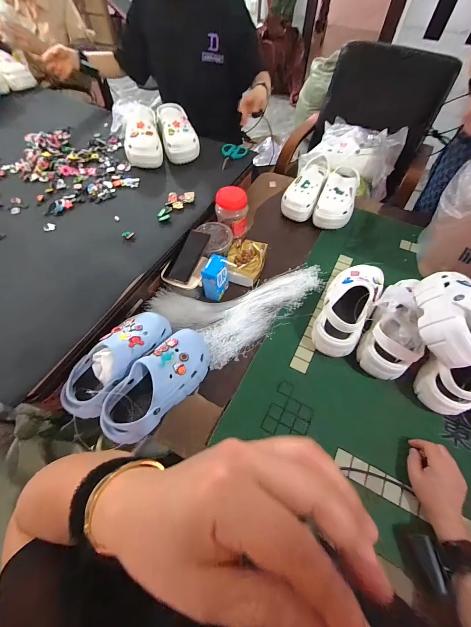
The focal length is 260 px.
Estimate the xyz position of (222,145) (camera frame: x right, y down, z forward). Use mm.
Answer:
(-47, -585, 908)

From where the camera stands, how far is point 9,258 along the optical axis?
2.133 ft

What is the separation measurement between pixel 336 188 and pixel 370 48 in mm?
756

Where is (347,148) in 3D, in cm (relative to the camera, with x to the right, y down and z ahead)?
(40.7, -60.0, 94.6)

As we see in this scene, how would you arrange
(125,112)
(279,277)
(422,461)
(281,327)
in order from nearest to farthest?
1. (422,461)
2. (281,327)
3. (279,277)
4. (125,112)

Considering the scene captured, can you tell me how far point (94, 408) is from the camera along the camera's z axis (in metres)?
0.516

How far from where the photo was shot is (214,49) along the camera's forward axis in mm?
891

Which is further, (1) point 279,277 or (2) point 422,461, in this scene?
(1) point 279,277

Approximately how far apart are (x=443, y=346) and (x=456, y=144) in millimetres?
807

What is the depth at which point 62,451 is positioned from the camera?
0.644 metres

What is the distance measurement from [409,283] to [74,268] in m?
0.824

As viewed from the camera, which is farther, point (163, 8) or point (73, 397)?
point (163, 8)

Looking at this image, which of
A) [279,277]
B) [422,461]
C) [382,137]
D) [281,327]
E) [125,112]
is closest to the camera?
[422,461]

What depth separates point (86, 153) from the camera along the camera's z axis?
0.874 metres

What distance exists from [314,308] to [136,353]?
454 mm

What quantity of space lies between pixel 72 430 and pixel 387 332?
835 mm

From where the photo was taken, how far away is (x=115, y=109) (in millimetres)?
841

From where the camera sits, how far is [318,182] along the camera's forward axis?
830mm

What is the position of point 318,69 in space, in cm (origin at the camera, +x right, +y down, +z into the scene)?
(61.2, -180.6, 193.0)

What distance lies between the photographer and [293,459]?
137 millimetres

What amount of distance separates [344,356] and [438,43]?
224.8cm

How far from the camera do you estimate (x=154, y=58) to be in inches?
38.83

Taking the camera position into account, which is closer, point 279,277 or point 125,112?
point 279,277
